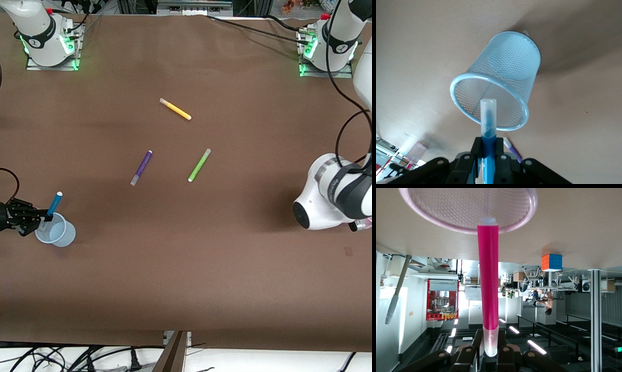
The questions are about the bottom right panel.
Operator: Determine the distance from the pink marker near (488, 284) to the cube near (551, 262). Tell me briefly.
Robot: Around 0.503m, point to point.
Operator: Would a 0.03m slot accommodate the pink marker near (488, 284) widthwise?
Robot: Yes
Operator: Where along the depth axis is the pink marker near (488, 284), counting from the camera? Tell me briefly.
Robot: About 0.116m from the camera.
